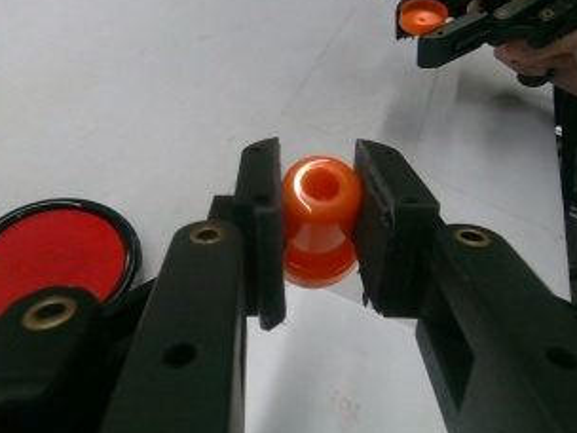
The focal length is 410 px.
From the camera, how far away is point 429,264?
0.08 meters

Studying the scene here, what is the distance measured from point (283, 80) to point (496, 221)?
0.17 meters

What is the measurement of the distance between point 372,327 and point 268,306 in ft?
0.42

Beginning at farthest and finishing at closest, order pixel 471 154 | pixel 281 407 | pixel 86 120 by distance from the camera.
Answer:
pixel 471 154
pixel 86 120
pixel 281 407

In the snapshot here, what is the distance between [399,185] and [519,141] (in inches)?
11.14

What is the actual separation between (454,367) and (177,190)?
0.584 ft

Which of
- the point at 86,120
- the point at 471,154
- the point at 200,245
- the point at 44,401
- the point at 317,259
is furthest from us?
the point at 471,154

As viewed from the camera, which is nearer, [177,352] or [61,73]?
[177,352]

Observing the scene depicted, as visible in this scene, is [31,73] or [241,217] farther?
[31,73]

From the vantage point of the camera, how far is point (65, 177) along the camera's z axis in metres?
0.21

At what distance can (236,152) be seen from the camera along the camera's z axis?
24.5cm

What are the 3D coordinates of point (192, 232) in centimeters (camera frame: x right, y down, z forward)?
(-1.7, 0.3, 7.4)

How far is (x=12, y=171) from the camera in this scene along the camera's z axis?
8.09 inches

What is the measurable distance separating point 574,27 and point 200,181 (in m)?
0.23

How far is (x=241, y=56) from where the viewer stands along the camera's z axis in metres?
0.31

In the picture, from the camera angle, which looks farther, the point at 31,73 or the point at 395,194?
the point at 31,73

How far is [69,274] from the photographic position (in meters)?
0.17

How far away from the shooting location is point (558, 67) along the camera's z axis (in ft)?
0.95

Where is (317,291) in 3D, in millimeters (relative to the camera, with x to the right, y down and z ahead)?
(14, 37, 201)

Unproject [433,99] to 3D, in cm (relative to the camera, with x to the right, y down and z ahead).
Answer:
(11.5, -9.2, 32.5)

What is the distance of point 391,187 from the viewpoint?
0.272 feet

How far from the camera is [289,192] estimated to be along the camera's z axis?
0.306 ft

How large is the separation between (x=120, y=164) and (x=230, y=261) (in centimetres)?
18.0
